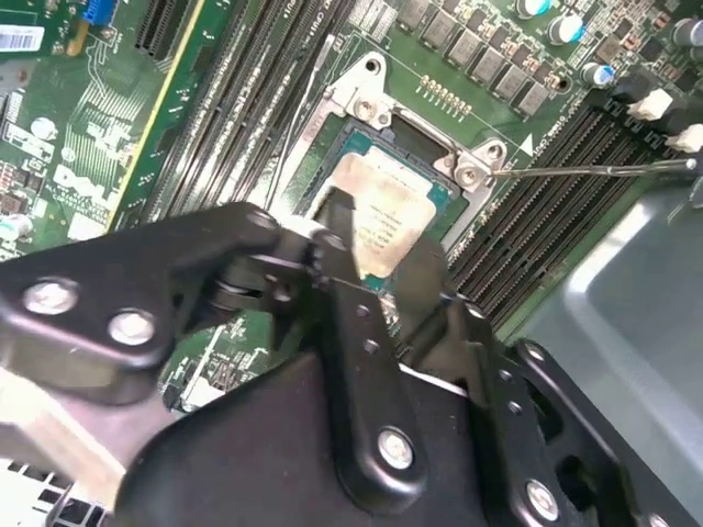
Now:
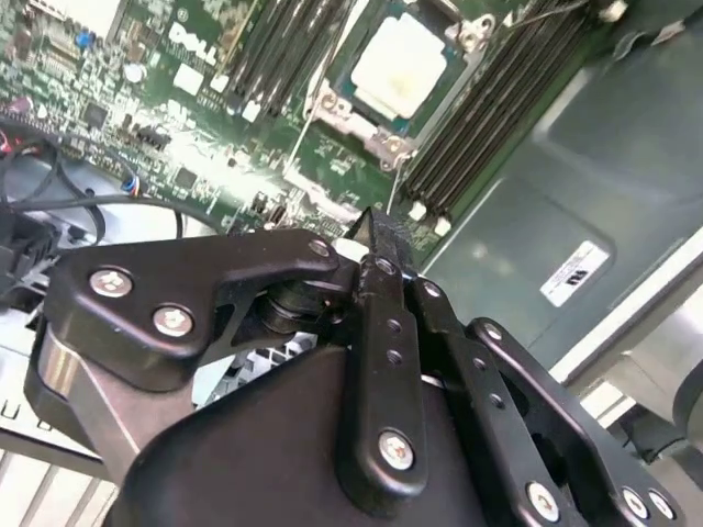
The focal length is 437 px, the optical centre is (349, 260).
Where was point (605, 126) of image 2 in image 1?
[680, 325]
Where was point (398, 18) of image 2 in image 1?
[363, 152]
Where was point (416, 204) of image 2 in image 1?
hidden
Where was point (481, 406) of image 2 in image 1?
on the gripper
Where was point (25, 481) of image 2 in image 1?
out of view
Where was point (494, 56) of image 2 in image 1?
[506, 194]
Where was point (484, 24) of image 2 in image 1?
[492, 151]
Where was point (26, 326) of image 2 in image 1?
out of view
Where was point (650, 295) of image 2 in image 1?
out of view
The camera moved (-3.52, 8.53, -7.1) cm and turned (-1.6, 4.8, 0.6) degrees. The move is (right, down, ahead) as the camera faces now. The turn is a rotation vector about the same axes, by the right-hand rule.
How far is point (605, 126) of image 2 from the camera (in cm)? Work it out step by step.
In image 1: (680, 325)
Lens distortion: small
Without the rotation = (680, 325) rotated by (1.6, -4.8, -0.6) degrees = (625, 306)
Shift in y = 306 − 126 = 180 px
Pixels from centre = 306 − 260 = 46 px
Depth = (focal length × move down − pixels from centre × move ahead) ÷ shift = (437 × 8.53 − 46 × (-7.1)) ÷ 180 = (3727.61 − (-326.6)) ÷ 180 = 4054.21 ÷ 180 = 22.5 cm
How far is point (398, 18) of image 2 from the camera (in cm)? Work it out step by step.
In image 1: (363, 152)
Lens distortion: small
Without the rotation = (363, 152) rotated by (1.6, -4.8, -0.6) degrees = (325, 139)
Shift in y = 139 − 18 = 121 px
Pixels from centre = 139 − 260 = -121 px
Depth = (focal length × move down − pixels from centre × move ahead) ÷ shift = (437 × 8.53 − (-121) × (-7.1)) ÷ 121 = (3727.61 − 859.1) ÷ 121 = 2868.51 ÷ 121 = 23.7 cm
